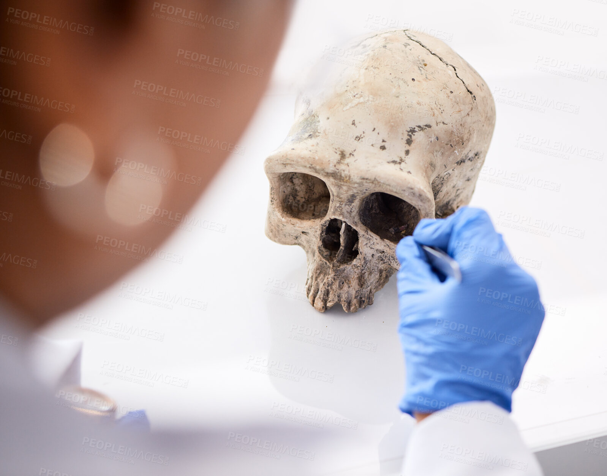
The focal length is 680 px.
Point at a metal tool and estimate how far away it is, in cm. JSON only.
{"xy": [443, 263], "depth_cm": 40.2}
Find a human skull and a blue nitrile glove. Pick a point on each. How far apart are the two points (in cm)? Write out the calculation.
Human skull: at (375, 158), depth ≈ 44.3 cm
Blue nitrile glove: at (463, 315), depth ≈ 38.7 cm
Offset across the image ≈ 10.5 cm
Depth offset = 44.3 − 38.7 = 5.6 cm
Straight-line distance = √(offset across the image² + depth offset²) = √(10.5² + 5.6²) = 11.9 cm
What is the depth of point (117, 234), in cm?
61.7
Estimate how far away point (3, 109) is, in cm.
59.1
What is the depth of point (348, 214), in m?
0.474
